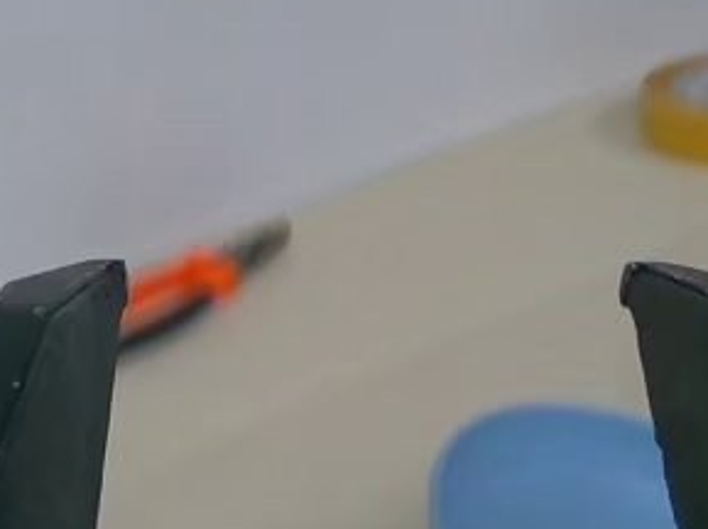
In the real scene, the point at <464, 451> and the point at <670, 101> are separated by 420 mm, point to point.
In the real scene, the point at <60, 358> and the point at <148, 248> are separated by 564 mm, point to point.
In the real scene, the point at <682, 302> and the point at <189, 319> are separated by 474 mm, point to point.
